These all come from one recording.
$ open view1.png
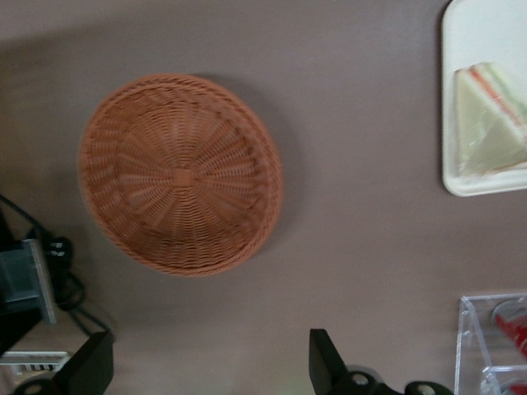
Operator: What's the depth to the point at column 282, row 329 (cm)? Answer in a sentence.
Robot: The z-distance from the camera to the point at column 282, row 329 is 60.4 centimetres.
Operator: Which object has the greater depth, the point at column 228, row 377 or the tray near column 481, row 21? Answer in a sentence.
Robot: Between the point at column 228, row 377 and the tray near column 481, row 21, the one lying at greater depth is the point at column 228, row 377.
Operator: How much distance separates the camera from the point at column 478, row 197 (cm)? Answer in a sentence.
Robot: The camera sees the point at column 478, row 197 at a depth of 50.0 centimetres.
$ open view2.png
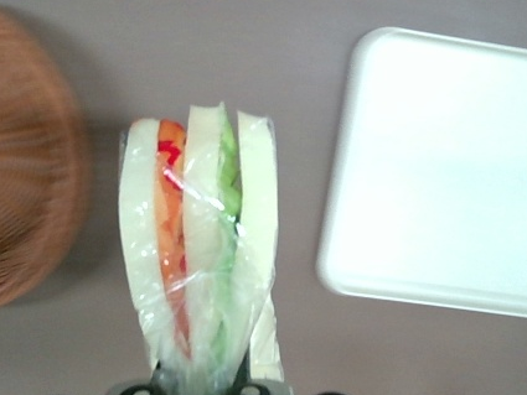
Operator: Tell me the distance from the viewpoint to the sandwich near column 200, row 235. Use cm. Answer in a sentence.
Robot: The distance between the camera and the sandwich near column 200, row 235 comes out to 15.4 centimetres.
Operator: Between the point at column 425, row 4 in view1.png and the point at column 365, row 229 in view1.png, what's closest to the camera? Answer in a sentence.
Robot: Of the point at column 425, row 4 in view1.png and the point at column 365, row 229 in view1.png, the lower depth value goes to the point at column 425, row 4 in view1.png.
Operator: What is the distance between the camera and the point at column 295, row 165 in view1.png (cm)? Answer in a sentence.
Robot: The z-distance from the camera to the point at column 295, row 165 in view1.png is 50.8 centimetres.
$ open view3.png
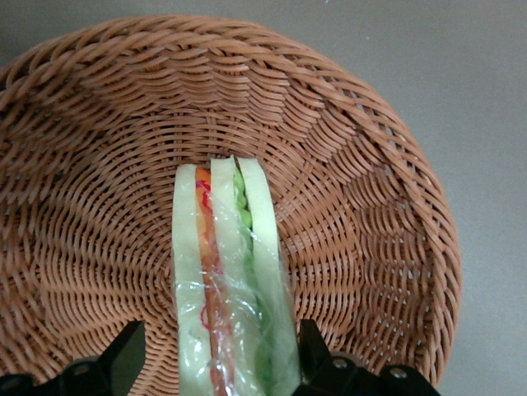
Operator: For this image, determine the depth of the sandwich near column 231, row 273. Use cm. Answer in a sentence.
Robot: The distance between the lens and the sandwich near column 231, row 273 is 14.4 centimetres.
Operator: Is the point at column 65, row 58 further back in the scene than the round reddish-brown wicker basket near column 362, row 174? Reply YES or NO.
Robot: NO
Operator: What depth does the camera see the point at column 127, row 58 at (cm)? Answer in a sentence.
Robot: By my estimate, the point at column 127, row 58 is 15.1 centimetres from the camera.
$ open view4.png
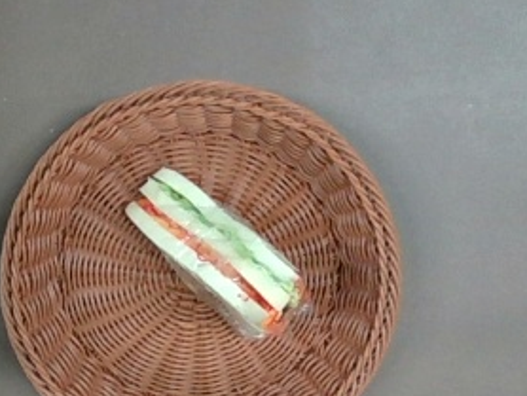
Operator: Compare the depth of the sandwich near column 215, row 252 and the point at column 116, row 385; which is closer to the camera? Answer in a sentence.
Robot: Out of the sandwich near column 215, row 252 and the point at column 116, row 385, closest to the camera is the sandwich near column 215, row 252.
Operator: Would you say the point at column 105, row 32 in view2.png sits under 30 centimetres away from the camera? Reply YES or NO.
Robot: NO
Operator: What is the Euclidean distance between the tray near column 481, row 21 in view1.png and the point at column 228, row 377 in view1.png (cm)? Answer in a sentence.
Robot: Taking depth into account, the tray near column 481, row 21 in view1.png and the point at column 228, row 377 in view1.png are 69.8 centimetres apart.
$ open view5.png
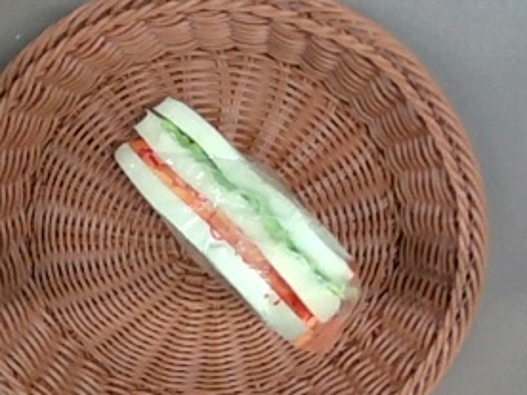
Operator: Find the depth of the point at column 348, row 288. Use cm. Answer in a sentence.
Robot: In camera coordinates, the point at column 348, row 288 has a depth of 33.6 centimetres.
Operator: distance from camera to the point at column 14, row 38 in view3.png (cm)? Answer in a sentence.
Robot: Relative to the camera, the point at column 14, row 38 in view3.png sits at a depth of 19.4 centimetres.
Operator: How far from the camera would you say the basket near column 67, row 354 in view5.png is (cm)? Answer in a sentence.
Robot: The range from the camera to the basket near column 67, row 354 in view5.png is 44.2 centimetres.
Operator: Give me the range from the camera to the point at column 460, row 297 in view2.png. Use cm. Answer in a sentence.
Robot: The point at column 460, row 297 in view2.png appears at a camera distance of 50.4 centimetres.
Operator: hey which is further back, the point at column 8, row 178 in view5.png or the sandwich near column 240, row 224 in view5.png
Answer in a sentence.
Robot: When the point at column 8, row 178 in view5.png and the sandwich near column 240, row 224 in view5.png are compared by camera distance, the farther is the point at column 8, row 178 in view5.png.
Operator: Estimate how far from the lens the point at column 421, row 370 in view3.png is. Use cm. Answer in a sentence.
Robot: The distance between the camera and the point at column 421, row 370 in view3.png comes out to 17.5 centimetres.
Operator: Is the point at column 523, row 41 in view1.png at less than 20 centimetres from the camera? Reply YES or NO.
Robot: NO
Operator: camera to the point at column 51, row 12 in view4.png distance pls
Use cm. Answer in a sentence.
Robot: The depth of the point at column 51, row 12 in view4.png is 55.1 centimetres.
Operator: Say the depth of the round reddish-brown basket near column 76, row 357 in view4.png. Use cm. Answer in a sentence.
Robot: The estimated depth of the round reddish-brown basket near column 76, row 357 in view4.png from the camera is 55.6 centimetres.
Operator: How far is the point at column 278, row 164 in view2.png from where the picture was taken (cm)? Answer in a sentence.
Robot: The picture puts the point at column 278, row 164 in view2.png at a depth of 46.9 centimetres.
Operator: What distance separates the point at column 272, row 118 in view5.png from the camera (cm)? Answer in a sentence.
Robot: Along the camera's viewing axis, the point at column 272, row 118 in view5.png is 41.7 centimetres out.
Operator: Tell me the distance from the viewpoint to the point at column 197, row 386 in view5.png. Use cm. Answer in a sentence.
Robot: The point at column 197, row 386 in view5.png sits 45.9 centimetres from the camera.
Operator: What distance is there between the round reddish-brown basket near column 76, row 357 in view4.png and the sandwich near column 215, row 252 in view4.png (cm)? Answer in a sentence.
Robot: A straight line from the round reddish-brown basket near column 76, row 357 in view4.png to the sandwich near column 215, row 252 in view4.png would be 16.0 centimetres long.
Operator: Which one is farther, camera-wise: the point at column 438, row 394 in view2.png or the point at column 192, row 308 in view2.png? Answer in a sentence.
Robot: Of the two, the point at column 438, row 394 in view2.png and the point at column 192, row 308 in view2.png, the farther is the point at column 438, row 394 in view2.png.
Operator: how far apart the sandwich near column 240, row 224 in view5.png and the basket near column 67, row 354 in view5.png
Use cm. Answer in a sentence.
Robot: The vector from the sandwich near column 240, row 224 in view5.png to the basket near column 67, row 354 in view5.png has a length of 16.6 centimetres.
